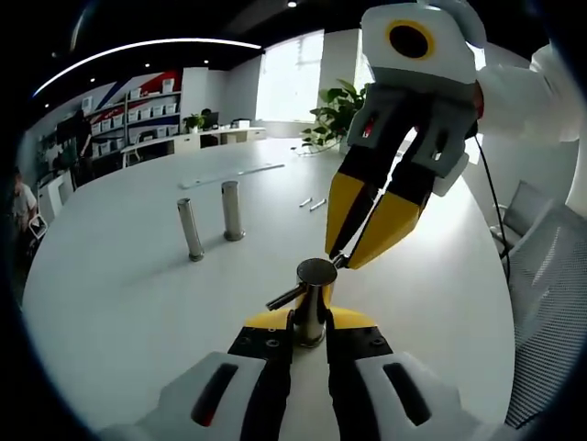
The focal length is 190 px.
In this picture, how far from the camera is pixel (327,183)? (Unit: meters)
0.428

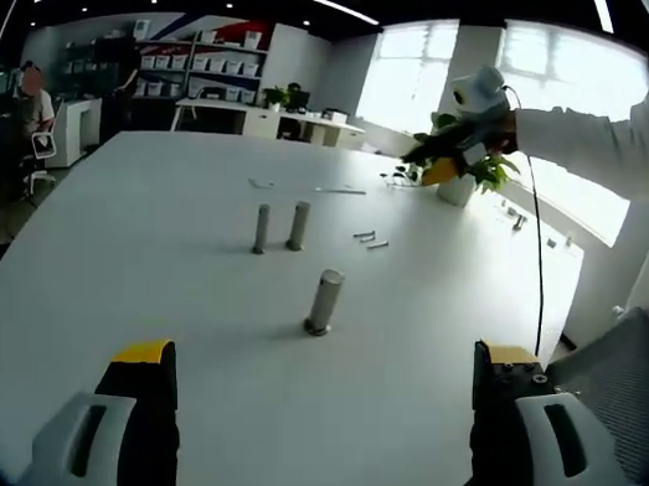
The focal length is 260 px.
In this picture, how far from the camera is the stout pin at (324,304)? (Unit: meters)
0.225

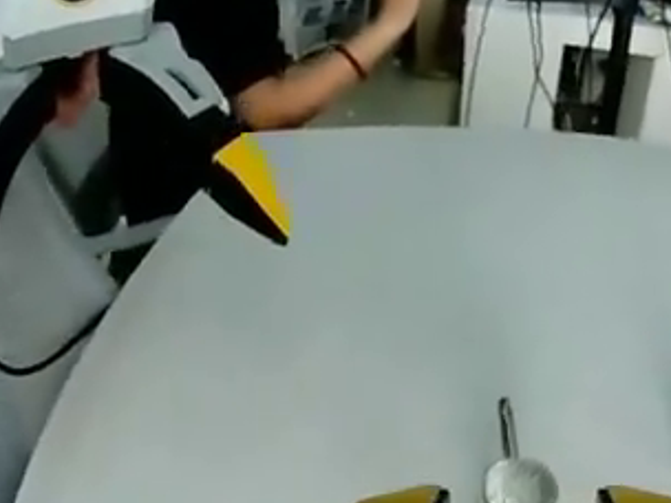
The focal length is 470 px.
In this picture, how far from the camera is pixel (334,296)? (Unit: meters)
0.274

